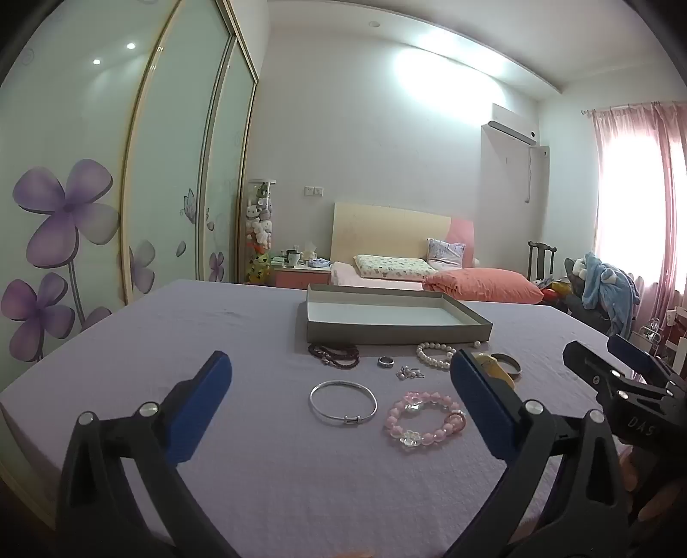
Need depth of the surface at (321, 65) from the camera. Round it.
=> Around 2.0 meters.
Could you estimate how far the surface at (332, 134) is from the camera? Round it.
=> Around 2.2 meters.
In this image, is the surface at (455, 175) over 1 meter away from the camera? True or false?
=> True.
hey which is further back, the surface at (287, 281) or the surface at (320, 344)
=> The surface at (287, 281).
At what distance from the camera does the surface at (263, 123) appear? Round it.
=> Around 2.1 meters.
